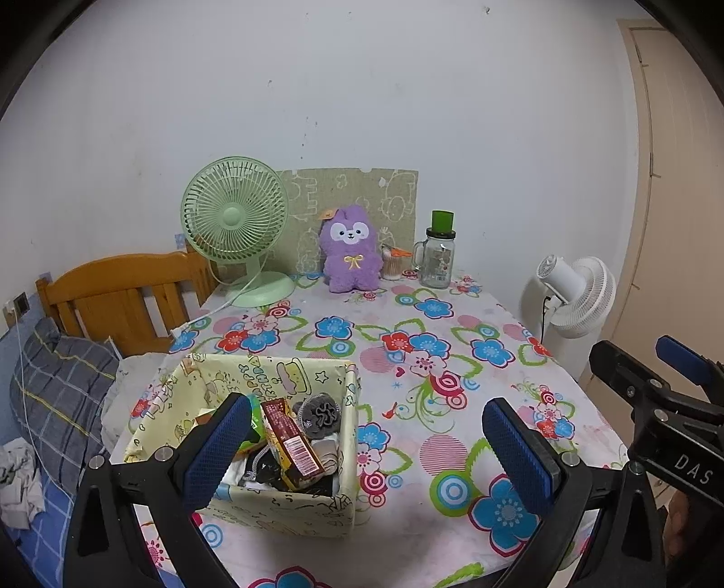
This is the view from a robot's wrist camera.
Operator: Hey, which is nearer the camera, the yellow fabric box @ 281,511 or the spot at pixel 460,127?
Robot: yellow fabric box @ 281,511
Operator: Which lies at the greater depth: the worktop @ 408,317 or the grey scrunchie @ 320,414?
Robot: worktop
Operator: Judging by depth only, is the spot at pixel 304,542 nearer to the viewer than the spot at pixel 434,353? True or false?
Robot: True.
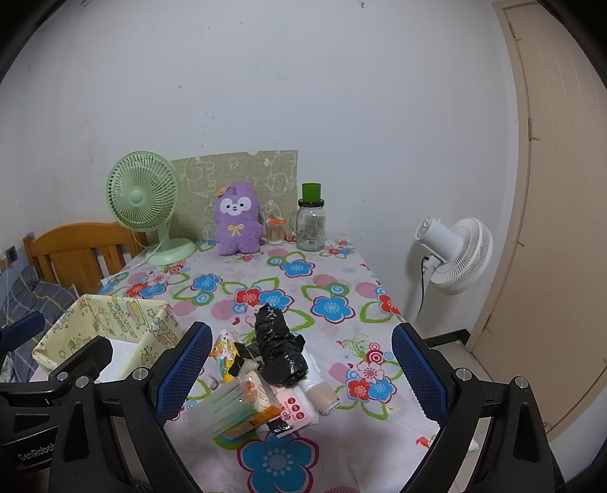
Operator: Hey, which is nearer the camera, the black bag @ 279,351 or the spot at pixel 223,164?
Robot: black bag @ 279,351
Operator: Which lies at the greater depth: the spot at pixel 282,200 or the jar @ 311,226?
Robot: spot at pixel 282,200
Operator: Judging by depth only, is the spot at pixel 246,317 nearer to the viewer than the spot at pixel 244,391? True or false?
Robot: False.
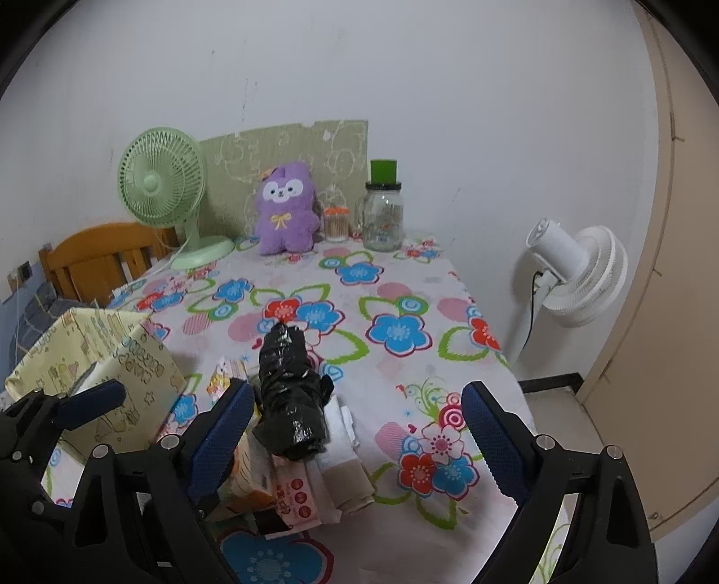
Operator: Hey, which is nearer the camera, the black bag roll @ 290,395 or the spot at pixel 438,394?
Robot: black bag roll @ 290,395
Operator: Which lies at the greater depth: the spot at pixel 374,369 or the spot at pixel 270,290?
Robot: spot at pixel 270,290
Operator: Judging by depth only, is the spot at pixel 290,284 nearer to the viewer than the spot at pixel 472,241? True or false?
Robot: True.
